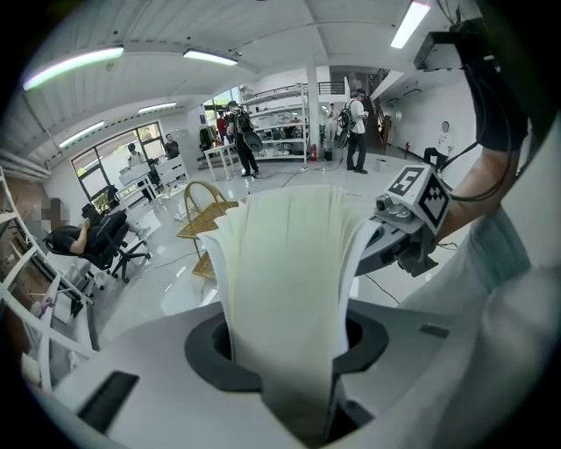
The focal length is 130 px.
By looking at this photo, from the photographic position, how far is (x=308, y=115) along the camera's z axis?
111.49 inches

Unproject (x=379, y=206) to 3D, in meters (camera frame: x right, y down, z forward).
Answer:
(0.156, -0.030, 0.180)

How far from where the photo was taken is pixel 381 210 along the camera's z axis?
179 mm

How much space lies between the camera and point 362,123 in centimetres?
189.6

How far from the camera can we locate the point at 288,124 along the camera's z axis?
281.3 centimetres

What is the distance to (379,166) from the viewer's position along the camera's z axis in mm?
2360

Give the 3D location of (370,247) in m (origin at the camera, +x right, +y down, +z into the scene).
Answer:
(0.117, 0.029, 0.153)

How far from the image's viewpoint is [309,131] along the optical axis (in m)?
3.055

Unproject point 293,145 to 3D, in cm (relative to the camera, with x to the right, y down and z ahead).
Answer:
(33.4, -229.9, 340.3)

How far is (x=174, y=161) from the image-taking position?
1254 millimetres

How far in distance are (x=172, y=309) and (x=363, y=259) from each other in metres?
0.634

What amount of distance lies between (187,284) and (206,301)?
13.1 cm

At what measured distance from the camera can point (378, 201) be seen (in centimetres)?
17.9

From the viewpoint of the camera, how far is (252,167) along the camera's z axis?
2.811m
